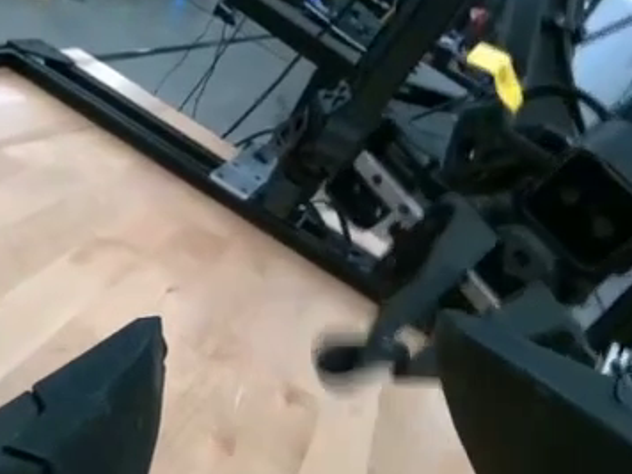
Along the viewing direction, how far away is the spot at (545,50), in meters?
0.393 m.
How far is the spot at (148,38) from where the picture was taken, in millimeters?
3928 mm.
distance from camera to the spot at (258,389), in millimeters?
436 mm.
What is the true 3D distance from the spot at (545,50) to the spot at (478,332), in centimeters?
34.7 cm.
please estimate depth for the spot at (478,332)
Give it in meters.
0.097 m.
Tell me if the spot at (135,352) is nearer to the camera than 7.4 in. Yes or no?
Yes.
